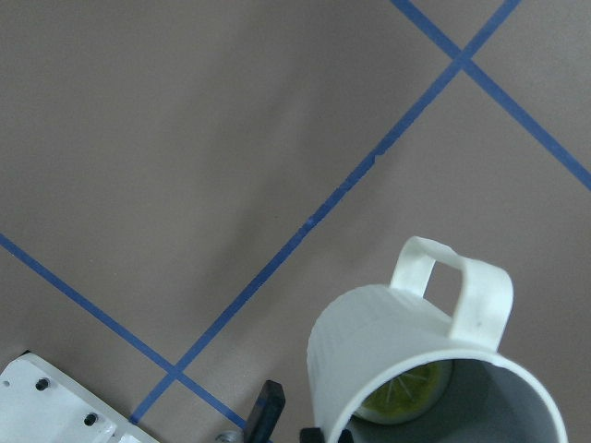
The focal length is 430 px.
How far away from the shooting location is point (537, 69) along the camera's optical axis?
1.138 ft

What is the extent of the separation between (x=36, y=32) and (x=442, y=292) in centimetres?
42.2

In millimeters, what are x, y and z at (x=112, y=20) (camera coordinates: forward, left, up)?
(357, 153, 170)

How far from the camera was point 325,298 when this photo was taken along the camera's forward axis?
0.404 meters

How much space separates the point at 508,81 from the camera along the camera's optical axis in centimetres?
35.0

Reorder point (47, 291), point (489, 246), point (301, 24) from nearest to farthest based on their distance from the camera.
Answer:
1. point (301, 24)
2. point (489, 246)
3. point (47, 291)

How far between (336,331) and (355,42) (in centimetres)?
25.2

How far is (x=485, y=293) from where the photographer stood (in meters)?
0.156

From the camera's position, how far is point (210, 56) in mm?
359

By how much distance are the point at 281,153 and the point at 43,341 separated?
30.6 centimetres

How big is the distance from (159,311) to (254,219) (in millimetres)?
133

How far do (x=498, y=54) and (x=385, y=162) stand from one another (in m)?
0.123

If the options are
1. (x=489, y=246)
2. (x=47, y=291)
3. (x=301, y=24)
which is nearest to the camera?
(x=301, y=24)

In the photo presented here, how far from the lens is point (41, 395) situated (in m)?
0.433

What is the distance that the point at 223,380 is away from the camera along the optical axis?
1.411 ft

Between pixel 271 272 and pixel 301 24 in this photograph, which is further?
pixel 271 272

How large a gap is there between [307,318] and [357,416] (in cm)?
19.6

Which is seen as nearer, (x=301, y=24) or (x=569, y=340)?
(x=301, y=24)

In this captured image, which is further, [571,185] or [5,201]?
[5,201]

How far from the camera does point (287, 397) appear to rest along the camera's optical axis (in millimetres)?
430

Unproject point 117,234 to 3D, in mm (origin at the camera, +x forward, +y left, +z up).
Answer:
(401, 166, -10)

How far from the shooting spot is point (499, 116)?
0.357 metres

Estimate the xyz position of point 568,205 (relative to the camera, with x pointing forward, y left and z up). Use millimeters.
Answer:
(371, -236, 16)
